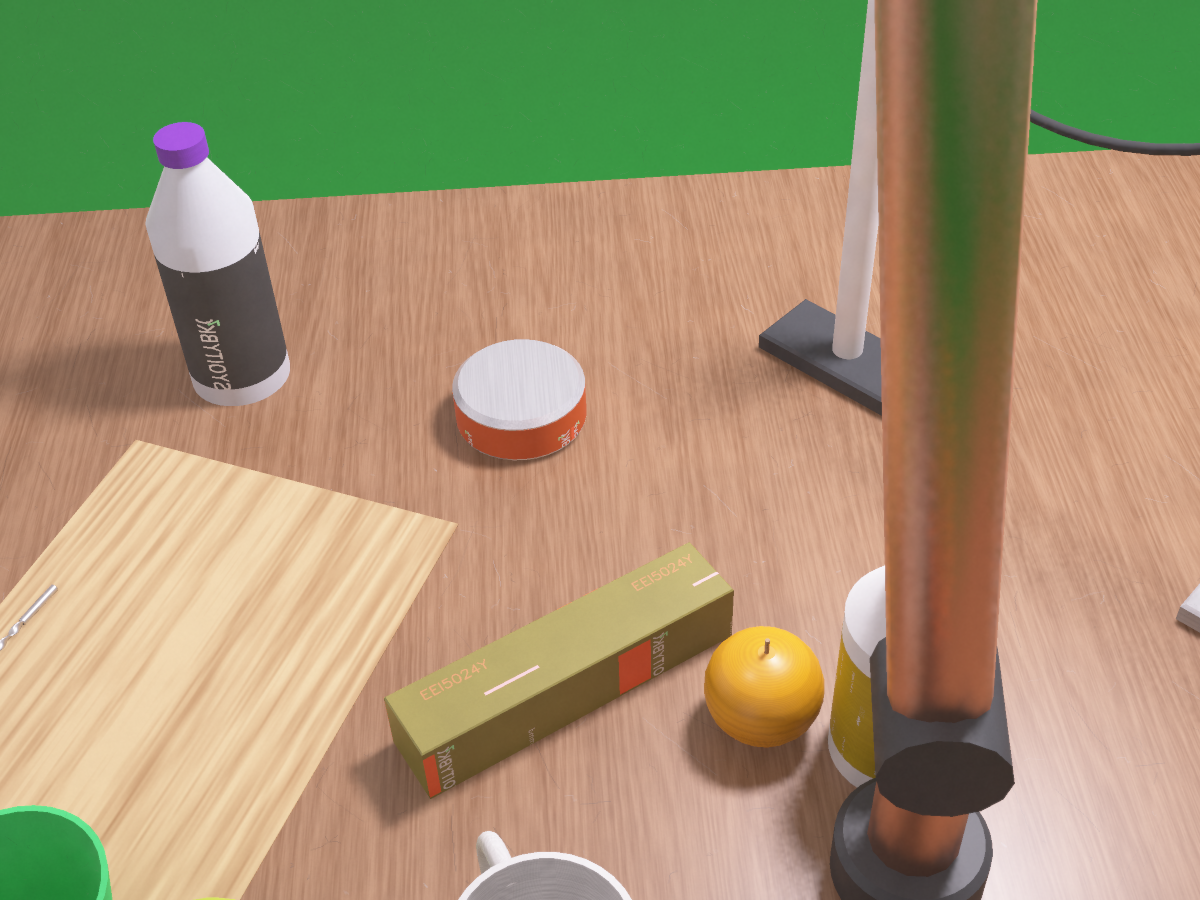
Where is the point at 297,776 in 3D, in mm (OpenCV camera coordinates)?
(-160, 173, 803)

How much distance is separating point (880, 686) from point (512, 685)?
21.3 cm

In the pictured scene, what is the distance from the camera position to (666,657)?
0.836 m

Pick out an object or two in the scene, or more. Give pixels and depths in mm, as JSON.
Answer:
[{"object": "bottle", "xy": [214, 274], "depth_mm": 934}, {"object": "box", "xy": [559, 668], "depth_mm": 798}]

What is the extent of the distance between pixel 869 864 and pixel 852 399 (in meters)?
0.360

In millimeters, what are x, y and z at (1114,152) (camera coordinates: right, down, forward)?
(402, -232, 1187)

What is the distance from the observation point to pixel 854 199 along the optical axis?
916mm

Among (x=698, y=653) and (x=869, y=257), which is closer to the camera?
(x=698, y=653)

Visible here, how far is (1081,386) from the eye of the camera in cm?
99.9

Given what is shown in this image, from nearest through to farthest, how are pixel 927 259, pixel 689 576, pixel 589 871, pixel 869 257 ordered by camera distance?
1. pixel 927 259
2. pixel 589 871
3. pixel 689 576
4. pixel 869 257

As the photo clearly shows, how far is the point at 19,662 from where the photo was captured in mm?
863

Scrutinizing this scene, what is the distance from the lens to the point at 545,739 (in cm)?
81.6

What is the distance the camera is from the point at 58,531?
0.935 meters

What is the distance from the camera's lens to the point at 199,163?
90.3 centimetres

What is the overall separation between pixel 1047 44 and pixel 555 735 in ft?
7.024

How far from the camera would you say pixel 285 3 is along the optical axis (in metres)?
2.796

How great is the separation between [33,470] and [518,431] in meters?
0.315
